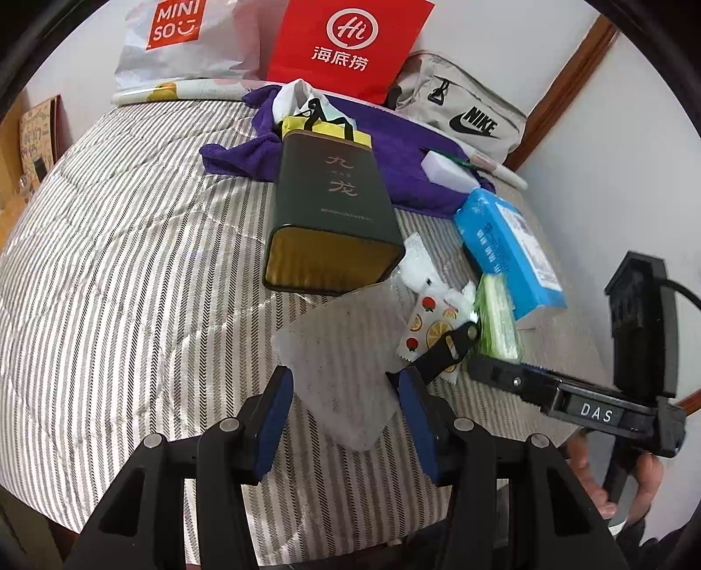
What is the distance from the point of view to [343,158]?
0.176 meters

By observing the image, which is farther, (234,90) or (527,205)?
(527,205)

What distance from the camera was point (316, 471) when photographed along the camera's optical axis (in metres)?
0.132

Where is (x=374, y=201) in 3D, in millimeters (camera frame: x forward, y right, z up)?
(161, 18, 64)

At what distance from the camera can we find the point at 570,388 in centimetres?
9.2

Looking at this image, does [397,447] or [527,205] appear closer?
[397,447]

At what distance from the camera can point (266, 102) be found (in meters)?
0.254

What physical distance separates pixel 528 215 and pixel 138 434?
0.710m

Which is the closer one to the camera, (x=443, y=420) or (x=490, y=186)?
(x=443, y=420)

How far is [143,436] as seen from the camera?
10.4 centimetres

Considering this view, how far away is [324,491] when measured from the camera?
0.127 meters

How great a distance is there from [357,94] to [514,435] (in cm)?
55.5

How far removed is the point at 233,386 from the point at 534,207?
856 mm

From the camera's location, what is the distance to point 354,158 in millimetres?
183

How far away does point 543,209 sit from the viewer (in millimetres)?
594

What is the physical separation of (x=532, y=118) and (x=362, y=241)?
0.839 meters

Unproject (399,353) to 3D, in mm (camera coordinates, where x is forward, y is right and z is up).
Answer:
(186, 37, -35)

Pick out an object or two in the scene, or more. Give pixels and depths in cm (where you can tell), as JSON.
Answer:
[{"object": "Miniso bag", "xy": [184, 39]}, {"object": "red bag", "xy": [350, 44]}, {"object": "fruit-print sachet", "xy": [432, 327], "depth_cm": 19.5}, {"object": "dark green tin", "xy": [332, 205], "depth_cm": 14.4}, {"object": "Nike pouch", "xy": [464, 109], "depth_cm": 39.5}, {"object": "grey drawstring pouch", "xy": [345, 373], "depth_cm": 16.7}]
